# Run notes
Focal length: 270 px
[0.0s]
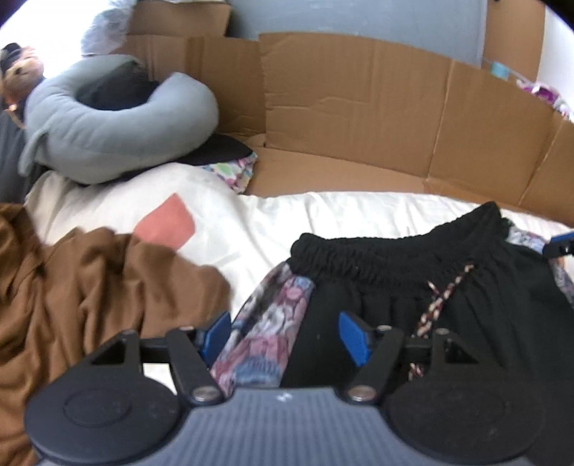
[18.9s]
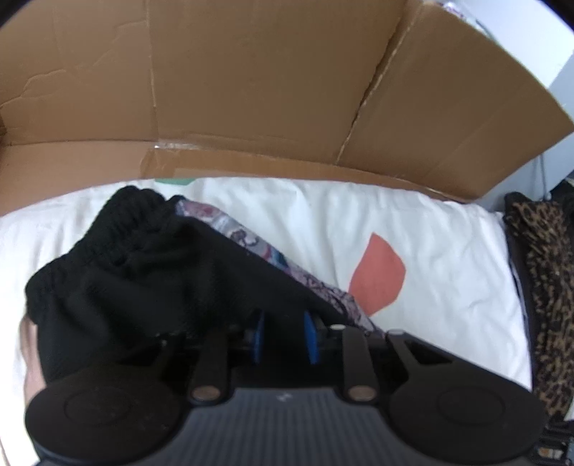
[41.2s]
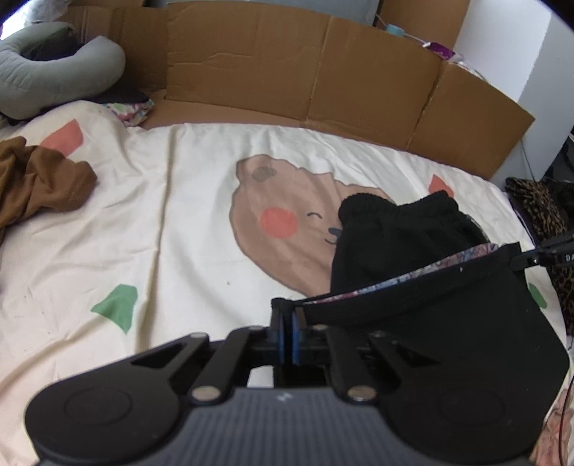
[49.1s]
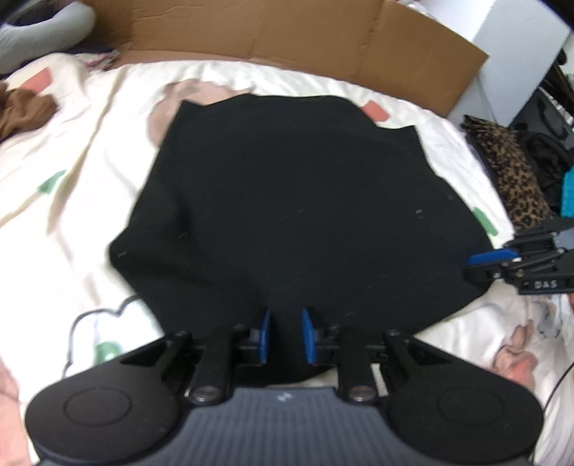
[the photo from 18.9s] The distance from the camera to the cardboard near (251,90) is 20 cm.
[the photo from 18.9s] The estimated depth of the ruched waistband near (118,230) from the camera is 15 cm.
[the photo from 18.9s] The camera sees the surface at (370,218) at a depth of 24 cm.
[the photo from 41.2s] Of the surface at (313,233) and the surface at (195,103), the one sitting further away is the surface at (195,103).
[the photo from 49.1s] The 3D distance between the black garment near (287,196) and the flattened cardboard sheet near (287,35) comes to 41 cm.
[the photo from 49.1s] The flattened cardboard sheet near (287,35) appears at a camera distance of 38 cm.
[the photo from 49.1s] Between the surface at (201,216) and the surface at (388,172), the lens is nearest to the surface at (201,216).
